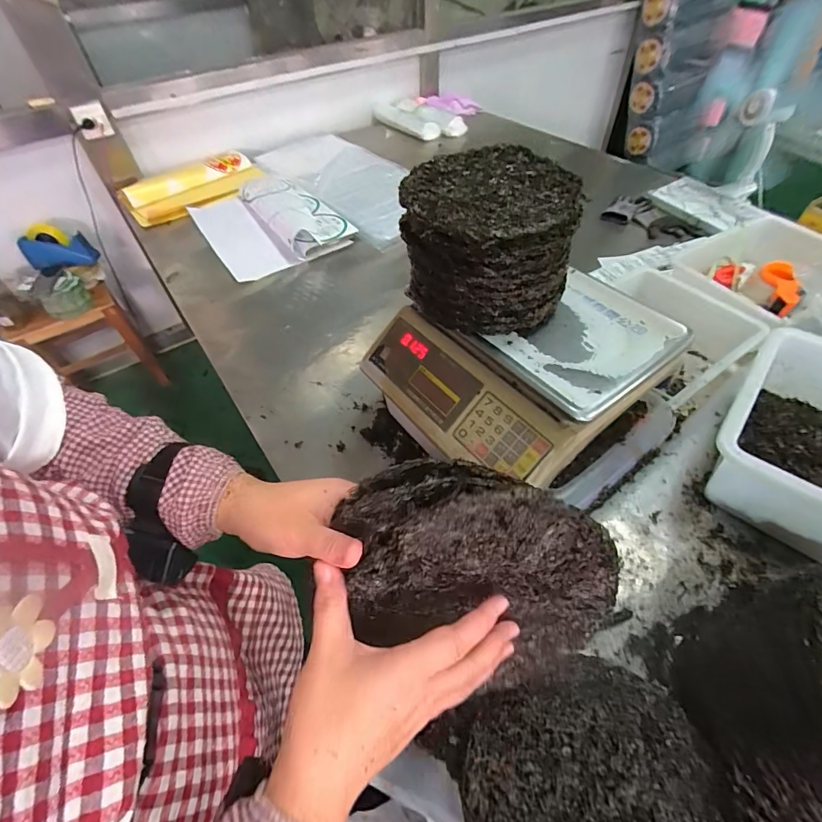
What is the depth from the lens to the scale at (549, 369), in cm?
59.9
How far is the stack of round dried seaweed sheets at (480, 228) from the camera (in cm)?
55.6
